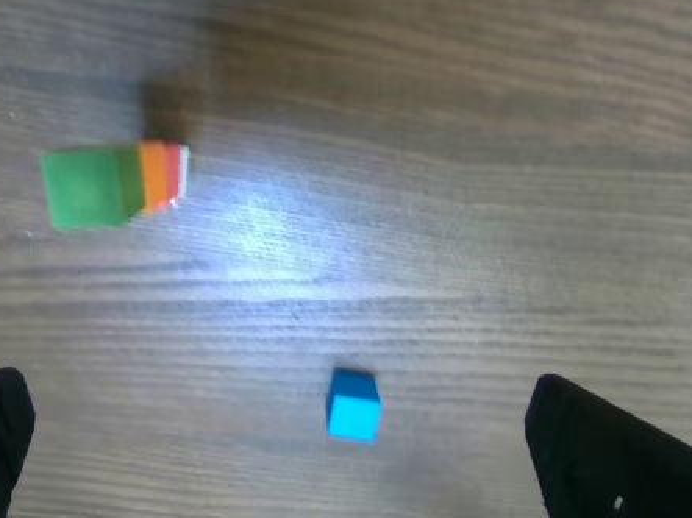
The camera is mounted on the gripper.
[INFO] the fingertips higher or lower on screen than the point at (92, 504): higher
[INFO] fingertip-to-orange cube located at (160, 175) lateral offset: 2.0 in to the left
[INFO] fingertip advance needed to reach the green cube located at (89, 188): 3.2 in
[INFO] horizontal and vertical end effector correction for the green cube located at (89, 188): 2.5 in to the left; 0.4 in up
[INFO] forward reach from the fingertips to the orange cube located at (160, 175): 5.0 in
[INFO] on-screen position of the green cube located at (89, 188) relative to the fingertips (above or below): above
